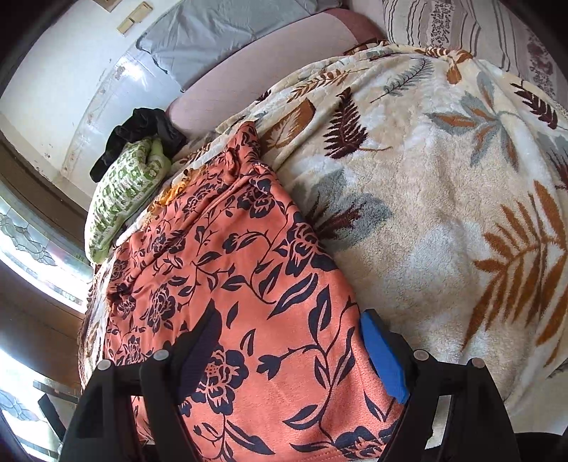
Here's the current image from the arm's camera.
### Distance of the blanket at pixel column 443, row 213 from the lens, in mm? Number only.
134

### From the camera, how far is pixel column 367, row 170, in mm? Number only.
200

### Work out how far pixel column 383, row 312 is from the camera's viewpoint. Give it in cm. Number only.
13.3

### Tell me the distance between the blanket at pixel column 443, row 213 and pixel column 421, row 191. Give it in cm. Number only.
3.0

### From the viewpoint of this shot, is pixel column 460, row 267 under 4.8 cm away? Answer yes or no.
no

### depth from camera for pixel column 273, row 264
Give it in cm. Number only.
19.1

